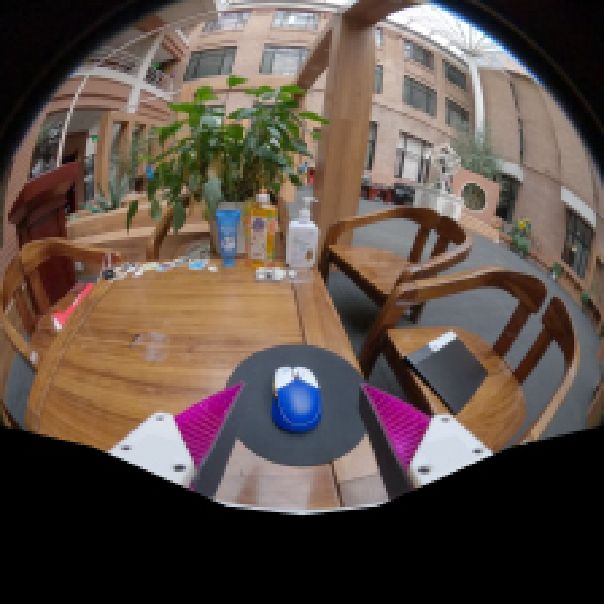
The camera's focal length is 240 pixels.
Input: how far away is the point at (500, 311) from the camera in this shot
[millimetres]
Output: 1801 millimetres
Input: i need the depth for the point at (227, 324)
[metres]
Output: 0.436 metres
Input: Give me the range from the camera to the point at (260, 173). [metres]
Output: 0.903 metres
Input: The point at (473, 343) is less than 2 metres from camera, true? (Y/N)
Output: Y
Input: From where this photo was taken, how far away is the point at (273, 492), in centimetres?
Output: 19.8 centimetres
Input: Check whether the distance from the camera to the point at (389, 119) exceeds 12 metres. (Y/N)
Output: N
